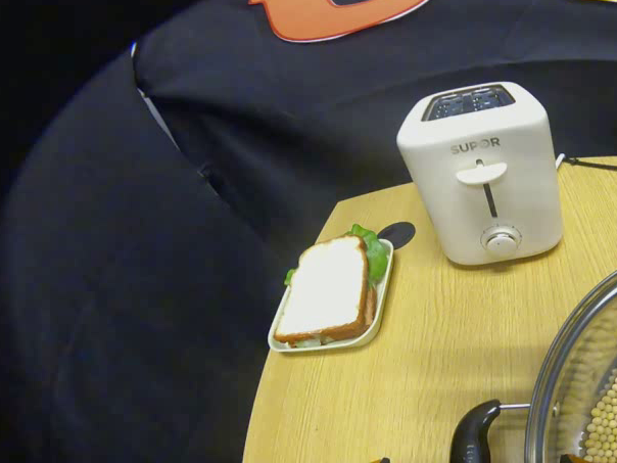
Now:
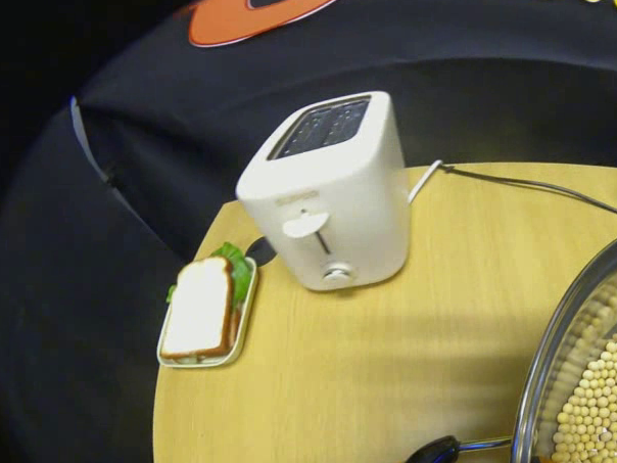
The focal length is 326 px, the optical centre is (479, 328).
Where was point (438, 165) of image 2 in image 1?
[563, 158]
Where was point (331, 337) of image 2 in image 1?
[491, 312]
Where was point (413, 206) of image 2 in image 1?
[557, 187]
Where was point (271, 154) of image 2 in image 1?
[423, 117]
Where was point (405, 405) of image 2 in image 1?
hidden
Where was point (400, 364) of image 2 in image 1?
hidden
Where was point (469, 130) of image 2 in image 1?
[582, 128]
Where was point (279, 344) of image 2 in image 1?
[425, 322]
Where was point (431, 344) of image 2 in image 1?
hidden
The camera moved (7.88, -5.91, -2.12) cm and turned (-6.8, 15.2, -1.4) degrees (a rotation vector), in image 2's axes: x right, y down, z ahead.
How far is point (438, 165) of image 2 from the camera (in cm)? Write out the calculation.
Same point in image 1: (563, 158)
Lens distortion: too large to triangulate
Depth ≈ 39.9 cm
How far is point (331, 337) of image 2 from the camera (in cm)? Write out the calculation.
Same point in image 1: (491, 312)
Lens distortion: too large to triangulate
Depth ≈ 28.8 cm
